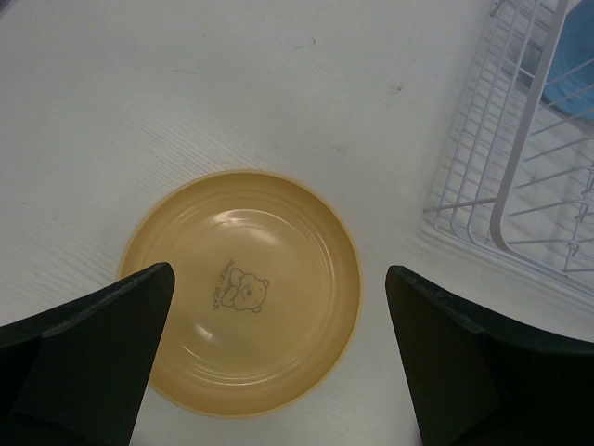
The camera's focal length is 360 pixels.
After a quarter turn to the left, which edge would the dish rack at pixel (524, 206) be closer to, the top or bottom?
=> top
Tapping the dish rack at pixel (524, 206) on its right edge sends it which way, away from the centre or toward the centre of the image?
=> toward the centre
